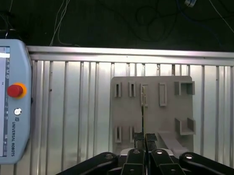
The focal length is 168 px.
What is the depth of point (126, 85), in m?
0.428
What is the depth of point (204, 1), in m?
1.308
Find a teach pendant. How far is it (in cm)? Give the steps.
Position in the image: (14, 107)
Edge pixels: (15, 39), (15, 163)
Apparent span = 163 - 39 = 124 px
Real span ≈ 29.2 cm
Distance from the camera = focal length × real span / apparent span = 168 × 29.2 / 124 = 39.6 cm
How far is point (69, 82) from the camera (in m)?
0.431
